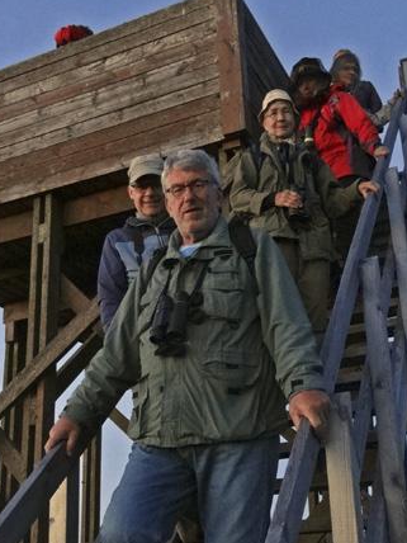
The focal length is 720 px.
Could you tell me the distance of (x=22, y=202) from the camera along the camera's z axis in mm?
6796

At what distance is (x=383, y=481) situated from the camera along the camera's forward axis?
3122mm

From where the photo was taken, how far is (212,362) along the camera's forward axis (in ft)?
8.35

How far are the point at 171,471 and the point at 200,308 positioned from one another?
602 mm

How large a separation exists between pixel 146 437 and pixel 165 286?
1.94 feet

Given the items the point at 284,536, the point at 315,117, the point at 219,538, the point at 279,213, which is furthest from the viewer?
the point at 315,117

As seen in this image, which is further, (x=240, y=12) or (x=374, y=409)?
(x=240, y=12)

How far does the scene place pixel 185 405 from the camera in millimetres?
2548

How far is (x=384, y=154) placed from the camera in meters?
4.92

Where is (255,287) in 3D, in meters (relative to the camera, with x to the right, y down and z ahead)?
(0.19, 0.06, 2.70)

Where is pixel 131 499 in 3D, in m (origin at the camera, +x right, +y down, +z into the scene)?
(-0.26, 0.82, 2.54)

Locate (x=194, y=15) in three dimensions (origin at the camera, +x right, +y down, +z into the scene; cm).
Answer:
(-8, -220, 645)

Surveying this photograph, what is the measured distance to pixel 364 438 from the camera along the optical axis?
3.13m

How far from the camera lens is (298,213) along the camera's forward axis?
411 cm

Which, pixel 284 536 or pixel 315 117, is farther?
pixel 315 117

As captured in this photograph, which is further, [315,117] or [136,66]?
[136,66]

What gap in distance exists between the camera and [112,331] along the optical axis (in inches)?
118

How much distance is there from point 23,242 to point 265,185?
3577mm

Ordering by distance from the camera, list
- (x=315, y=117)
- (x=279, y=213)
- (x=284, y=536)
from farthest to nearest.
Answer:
(x=315, y=117)
(x=279, y=213)
(x=284, y=536)

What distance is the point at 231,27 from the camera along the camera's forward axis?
6.18 meters

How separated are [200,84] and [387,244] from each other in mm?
2051

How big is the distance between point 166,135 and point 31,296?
180cm

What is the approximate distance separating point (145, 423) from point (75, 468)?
0.58 metres
